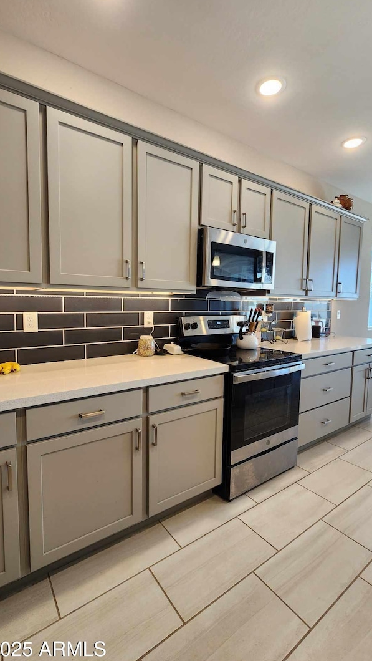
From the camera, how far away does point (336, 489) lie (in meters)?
2.13

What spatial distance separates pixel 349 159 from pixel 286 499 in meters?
3.05

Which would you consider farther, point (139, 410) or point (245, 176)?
point (245, 176)

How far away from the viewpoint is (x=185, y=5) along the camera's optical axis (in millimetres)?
1341

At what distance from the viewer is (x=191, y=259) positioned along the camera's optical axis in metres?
2.06

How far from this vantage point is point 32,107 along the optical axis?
1.42 metres

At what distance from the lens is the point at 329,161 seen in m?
2.85

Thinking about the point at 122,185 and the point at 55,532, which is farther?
the point at 122,185

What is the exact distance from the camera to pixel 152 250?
6.18 feet

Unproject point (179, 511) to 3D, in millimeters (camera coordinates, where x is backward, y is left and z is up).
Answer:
(-1871, 43, -1149)

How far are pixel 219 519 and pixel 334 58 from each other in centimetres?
276

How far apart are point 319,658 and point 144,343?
1.69 metres

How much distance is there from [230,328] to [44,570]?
1.99 m

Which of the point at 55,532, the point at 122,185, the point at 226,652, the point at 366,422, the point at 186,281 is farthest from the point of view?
the point at 366,422

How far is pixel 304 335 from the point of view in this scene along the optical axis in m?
3.13

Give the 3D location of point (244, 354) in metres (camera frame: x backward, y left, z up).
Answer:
(-2.15, -0.43, -0.18)

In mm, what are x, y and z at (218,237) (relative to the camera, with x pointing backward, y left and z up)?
(-2076, -232, 666)

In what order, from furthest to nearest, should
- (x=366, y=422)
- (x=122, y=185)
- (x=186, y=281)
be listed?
1. (x=366, y=422)
2. (x=186, y=281)
3. (x=122, y=185)

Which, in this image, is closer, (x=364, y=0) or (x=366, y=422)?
(x=364, y=0)

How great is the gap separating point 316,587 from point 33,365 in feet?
6.17

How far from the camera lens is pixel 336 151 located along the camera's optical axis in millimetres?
2661

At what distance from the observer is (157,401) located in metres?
1.59

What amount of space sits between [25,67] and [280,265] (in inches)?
89.0
